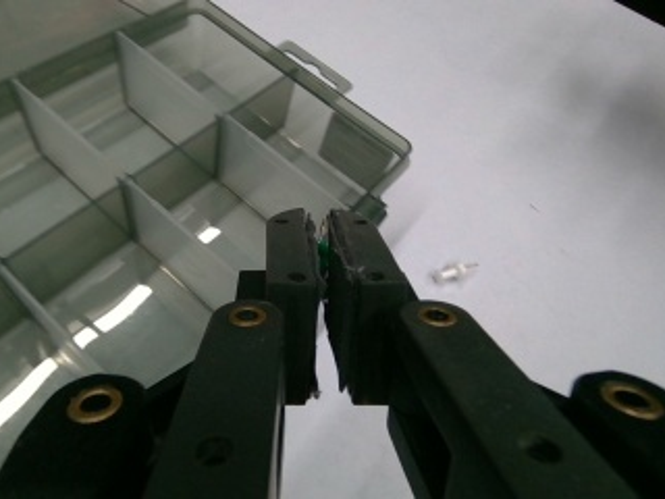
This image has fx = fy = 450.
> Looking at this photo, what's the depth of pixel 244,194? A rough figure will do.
20 cm
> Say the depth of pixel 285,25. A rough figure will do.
28 cm
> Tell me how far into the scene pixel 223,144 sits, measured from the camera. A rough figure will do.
19 cm
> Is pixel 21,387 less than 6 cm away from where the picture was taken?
no
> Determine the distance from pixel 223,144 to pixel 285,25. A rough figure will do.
14 cm
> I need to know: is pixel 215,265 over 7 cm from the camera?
yes
